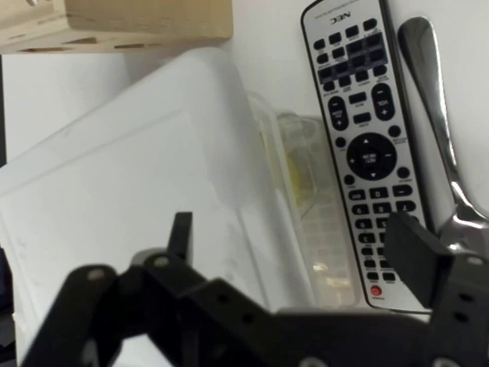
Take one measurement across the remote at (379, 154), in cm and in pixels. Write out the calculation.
True span ≈ 4.8 cm
Edges: (334, 164), (413, 147)
Apparent span = √((413 − 334)² + (164 − 147)²) = 81 px
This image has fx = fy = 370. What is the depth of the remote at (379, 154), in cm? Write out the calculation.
Depth = focal length × true span / apparent span = 370 × 4.8 / 81 = 21.9 cm
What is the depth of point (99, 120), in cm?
20.6
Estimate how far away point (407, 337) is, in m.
0.088
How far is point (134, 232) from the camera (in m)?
0.212
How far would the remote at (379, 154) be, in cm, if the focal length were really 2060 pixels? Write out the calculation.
Depth = focal length × true span / apparent span = 2060 × 4.8 / 81 = 122.1 cm
